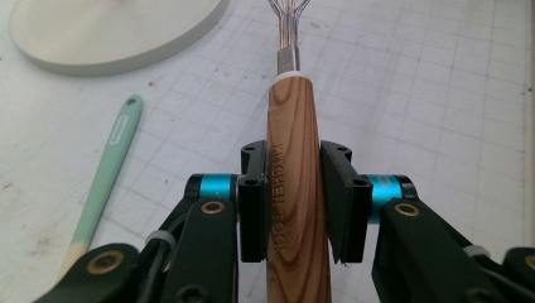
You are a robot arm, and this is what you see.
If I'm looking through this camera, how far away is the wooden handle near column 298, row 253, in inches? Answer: Maybe 3 in.
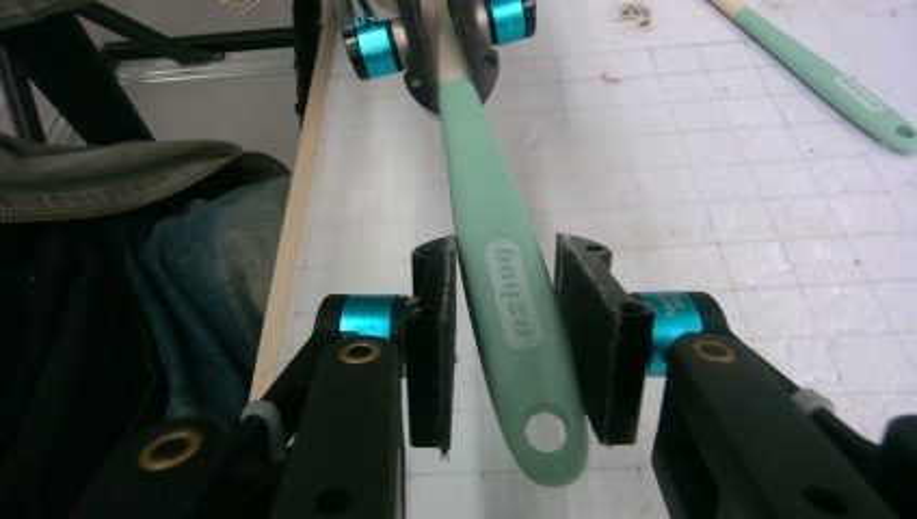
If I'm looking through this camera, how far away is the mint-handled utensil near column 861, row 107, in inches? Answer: Maybe 8 in.
